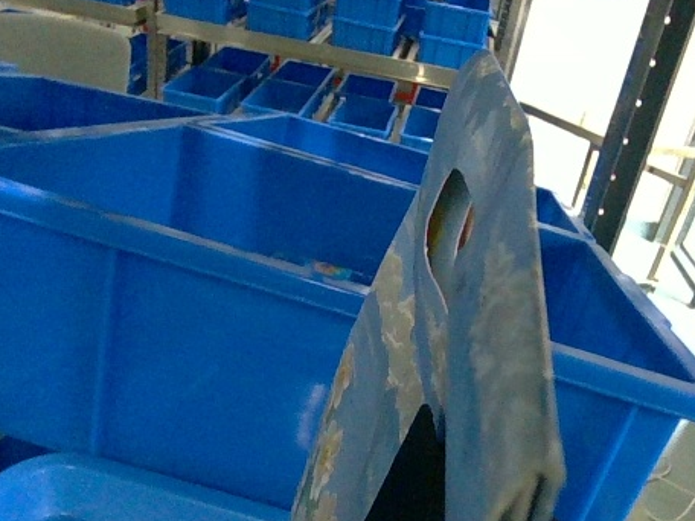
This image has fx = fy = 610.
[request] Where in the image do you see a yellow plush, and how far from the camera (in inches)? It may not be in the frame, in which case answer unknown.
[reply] unknown
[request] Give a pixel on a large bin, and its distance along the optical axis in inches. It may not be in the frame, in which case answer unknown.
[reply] 121,317, 13 inches
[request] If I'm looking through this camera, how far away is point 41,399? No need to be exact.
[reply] In camera coordinates, point 41,399 has a depth of 15 inches.
